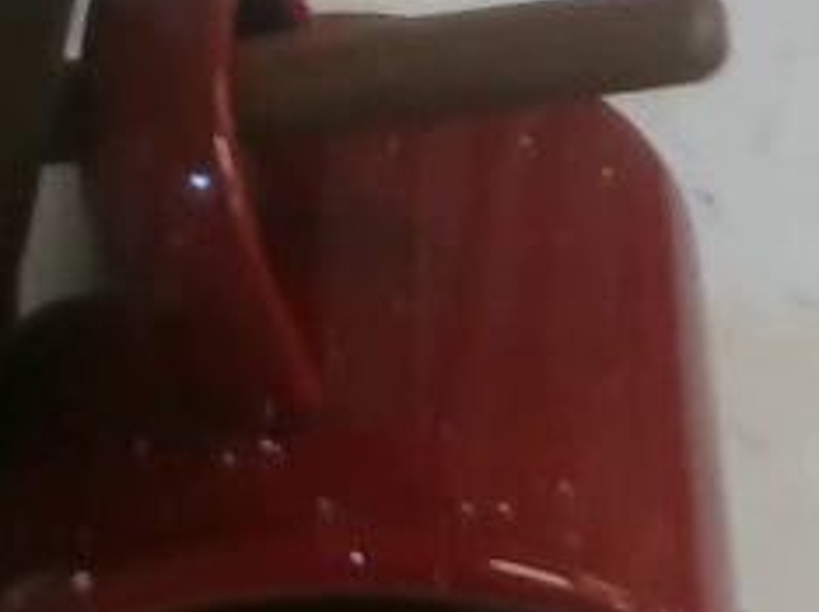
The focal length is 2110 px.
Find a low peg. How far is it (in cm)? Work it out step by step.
Position in the image: (481, 47)
Edge pixels: (234, 81), (730, 38)
Span in the image = √((730 - 234)² + (81 - 38)²) = 498 px
Actual span ≈ 4.7 cm
Depth = focal length · actual span / span in the image = 2110 · 4.7 / 498 = 19.9 cm
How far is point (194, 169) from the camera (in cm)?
19.3
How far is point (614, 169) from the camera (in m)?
0.250
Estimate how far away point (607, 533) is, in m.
0.212
